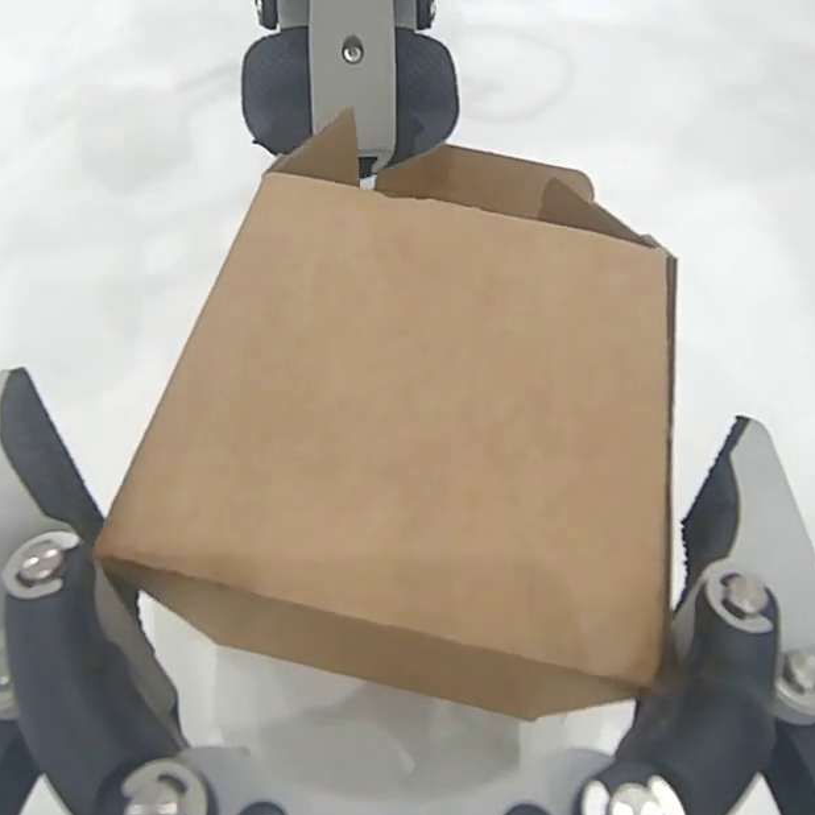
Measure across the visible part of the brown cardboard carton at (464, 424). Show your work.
Actual size ~ 8.2 cm
Opposite edges: (181, 355), (669, 474)
Size in the image = sqrt((669 - 181)**2 + (474 - 355)**2) = 502 px
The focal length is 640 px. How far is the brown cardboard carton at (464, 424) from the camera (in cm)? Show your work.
Distance from the camera = focal length * actual size / size in the image = 640 * 8.2 / 502 = 10.5 cm
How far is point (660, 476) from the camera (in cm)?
9.8
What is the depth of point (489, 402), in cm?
10.3
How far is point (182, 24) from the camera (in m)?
0.288
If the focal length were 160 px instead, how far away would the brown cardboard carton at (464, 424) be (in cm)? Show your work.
Distance from the camera = focal length * actual size / size in the image = 160 * 8.2 / 502 = 2.6 cm
